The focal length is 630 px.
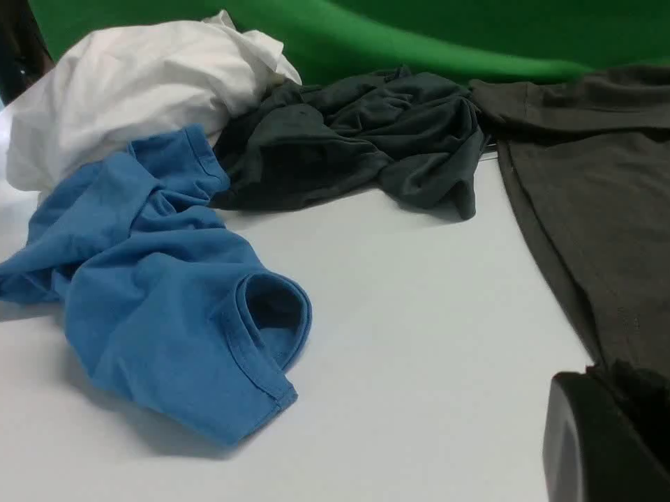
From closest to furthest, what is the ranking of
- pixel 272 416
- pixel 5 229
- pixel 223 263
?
pixel 272 416, pixel 223 263, pixel 5 229

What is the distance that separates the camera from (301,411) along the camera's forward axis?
1.091 ft

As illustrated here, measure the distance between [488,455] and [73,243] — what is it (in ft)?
0.983

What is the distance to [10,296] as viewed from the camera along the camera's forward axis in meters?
0.462

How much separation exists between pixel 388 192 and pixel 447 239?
88 mm

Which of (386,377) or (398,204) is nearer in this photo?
(386,377)

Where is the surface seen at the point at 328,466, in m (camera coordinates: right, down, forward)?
(-0.003, 0.103, 0.300)

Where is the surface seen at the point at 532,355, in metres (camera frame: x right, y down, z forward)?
(0.105, 0.056, 0.331)

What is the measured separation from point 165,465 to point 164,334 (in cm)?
6.8

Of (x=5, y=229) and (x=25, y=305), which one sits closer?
(x=25, y=305)

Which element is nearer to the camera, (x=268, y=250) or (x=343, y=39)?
(x=268, y=250)

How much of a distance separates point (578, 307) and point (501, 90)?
29.0 centimetres

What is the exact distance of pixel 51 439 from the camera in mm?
353

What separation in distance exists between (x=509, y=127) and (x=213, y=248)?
0.276 m

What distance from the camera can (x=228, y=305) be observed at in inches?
14.36

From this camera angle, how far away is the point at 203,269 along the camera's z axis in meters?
0.380

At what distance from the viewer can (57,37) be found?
613 mm

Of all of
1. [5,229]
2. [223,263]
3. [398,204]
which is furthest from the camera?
[5,229]

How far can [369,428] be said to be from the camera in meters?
0.313

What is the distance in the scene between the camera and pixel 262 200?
1.705 ft

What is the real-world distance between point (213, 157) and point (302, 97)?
10.2 centimetres

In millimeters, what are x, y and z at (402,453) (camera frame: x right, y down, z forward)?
(32, 96, 297)

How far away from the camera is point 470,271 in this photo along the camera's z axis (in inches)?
15.88
